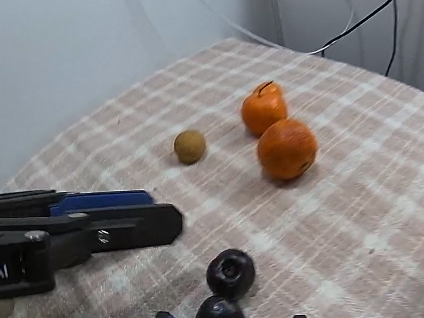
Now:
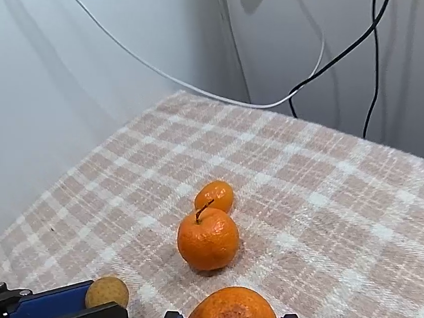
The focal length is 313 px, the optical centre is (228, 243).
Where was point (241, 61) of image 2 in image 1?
[282, 24]
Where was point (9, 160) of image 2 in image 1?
[83, 69]
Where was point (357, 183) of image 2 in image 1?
[374, 96]
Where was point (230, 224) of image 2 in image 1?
[282, 100]
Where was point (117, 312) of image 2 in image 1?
moved
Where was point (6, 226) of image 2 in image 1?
[70, 124]
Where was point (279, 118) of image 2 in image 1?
[315, 58]
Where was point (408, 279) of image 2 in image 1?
[412, 149]
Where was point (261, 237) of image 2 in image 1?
[302, 118]
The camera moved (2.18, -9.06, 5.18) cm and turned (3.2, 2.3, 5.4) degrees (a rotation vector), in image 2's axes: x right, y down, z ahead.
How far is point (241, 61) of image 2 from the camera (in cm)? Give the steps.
In image 1: (282, 24)
Lens distortion: too large to triangulate
Estimated depth ≈ 43.1 cm
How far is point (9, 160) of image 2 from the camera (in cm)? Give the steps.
In image 1: (83, 69)
Lens distortion: too large to triangulate
Estimated depth ≈ 26.1 cm
